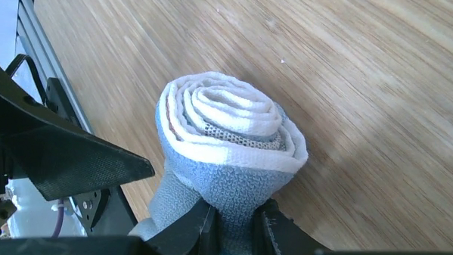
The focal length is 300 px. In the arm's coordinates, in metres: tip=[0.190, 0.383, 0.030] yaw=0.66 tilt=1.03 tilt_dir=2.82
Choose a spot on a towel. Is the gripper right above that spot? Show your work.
Towel: pixel (234, 147)
Spot straight below the gripper: (236, 197)
Error right in the image ≈ 0.029 m
Error up in the image ≈ 0.027 m
Image right, in the arm's axes = (cos(yaw), sin(yaw)) = (cos(0.66), sin(0.66)) = (0.790, 0.613)
Image up, in the arm's axes = (-sin(yaw), cos(yaw)) = (-0.613, 0.790)
Move = error right · image right + error up · image up = 0.029 · (0.790, 0.613) + 0.027 · (-0.613, 0.790) = (0.006, 0.039) m
Goal = tip + move = (0.190, 0.383) + (0.006, 0.039) = (0.196, 0.422) m
Distance to move = √(0.006² + 0.039²) = 0.039 m
Lined up (within 0.02 m)? 0.039 ≥ 0.02, so no
